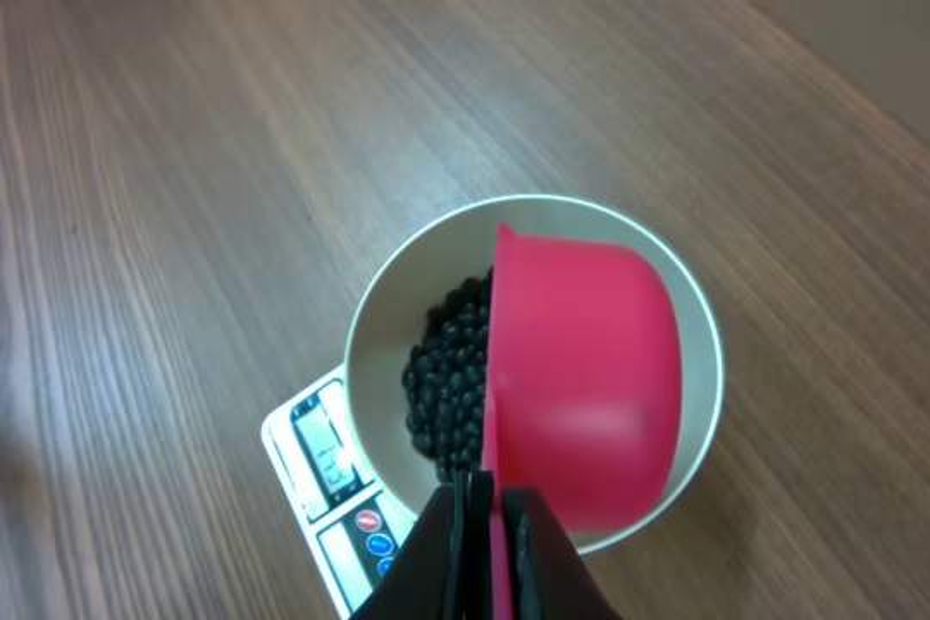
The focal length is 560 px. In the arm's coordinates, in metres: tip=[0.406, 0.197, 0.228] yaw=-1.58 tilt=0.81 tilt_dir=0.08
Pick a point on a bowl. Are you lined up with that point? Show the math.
Bowl: pixel (390, 310)
Where the gripper would land if lowered vertically: (488, 514)
Offset right in the image ≈ -0.066 m
Offset up in the image ≈ 0.101 m
Image right, in the arm's axes = (cos(yaw), sin(yaw)) = (cos(-1.58), sin(-1.58)) = (-0.009, -1.000)
Image up, in the arm's axes = (-sin(yaw), cos(yaw)) = (1.000, -0.009)
Move = offset right · image right + offset up · image up = -0.066 · (-0.009, -1.000) + 0.101 · (1.000, -0.009) = (0.102, 0.065) m
Target = tip + move = (0.406, 0.197) + (0.102, 0.065) = (0.508, 0.262) m
Distance to move = √(0.102² + 0.065²) = 0.121 m
Lined up (within 0.02 m)? 0.121 ≥ 0.02, so no
